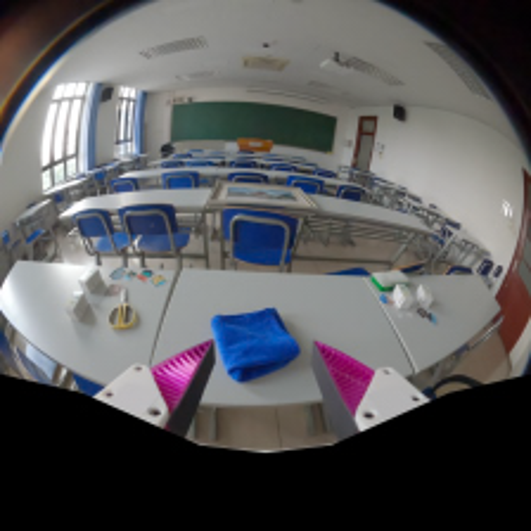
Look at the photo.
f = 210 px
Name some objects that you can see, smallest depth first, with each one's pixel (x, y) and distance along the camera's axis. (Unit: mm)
1. blue folded towel: [250, 347]; 365 mm
2. yellow scissors: [124, 316]; 409 mm
3. blue chair: [96, 228]; 978 mm
4. blue chair: [152, 228]; 1066 mm
5. blue chair: [259, 238]; 1068 mm
6. framed picture: [224, 193]; 1228 mm
7. blue chair: [122, 183]; 1594 mm
8. blue chair: [186, 178]; 1811 mm
9. blue chair: [311, 186]; 1971 mm
10. blue chair: [354, 193]; 2048 mm
11. brown door: [366, 124]; 4820 mm
12. green chalkboard: [280, 124]; 5457 mm

